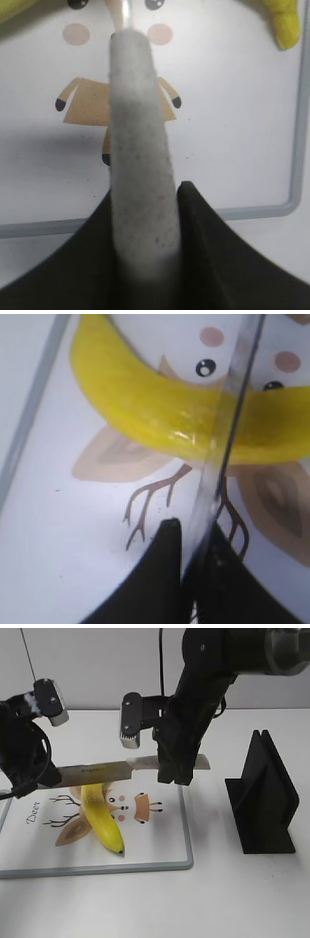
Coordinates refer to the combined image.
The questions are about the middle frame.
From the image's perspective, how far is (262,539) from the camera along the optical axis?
0.636ft

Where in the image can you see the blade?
(233, 404)

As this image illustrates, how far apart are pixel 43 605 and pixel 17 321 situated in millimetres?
156

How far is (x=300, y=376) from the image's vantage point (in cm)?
18.7

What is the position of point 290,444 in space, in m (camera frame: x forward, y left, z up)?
(0.168, -0.062, 0.011)

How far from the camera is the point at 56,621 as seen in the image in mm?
213

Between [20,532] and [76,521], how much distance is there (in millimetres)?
31

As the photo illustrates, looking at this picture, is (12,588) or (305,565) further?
(12,588)

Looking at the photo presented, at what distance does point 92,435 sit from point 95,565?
0.07 m

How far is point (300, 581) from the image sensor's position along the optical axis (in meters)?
0.19

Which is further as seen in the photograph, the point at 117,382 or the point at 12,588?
the point at 12,588

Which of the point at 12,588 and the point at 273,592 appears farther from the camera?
the point at 12,588

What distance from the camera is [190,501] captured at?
19.8 centimetres

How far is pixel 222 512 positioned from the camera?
7.73 inches

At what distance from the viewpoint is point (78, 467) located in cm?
20.7

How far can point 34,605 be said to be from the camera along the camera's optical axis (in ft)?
0.70

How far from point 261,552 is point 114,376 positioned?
11.7cm

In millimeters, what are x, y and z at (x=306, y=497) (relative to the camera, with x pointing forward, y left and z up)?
(190, -79, -15)
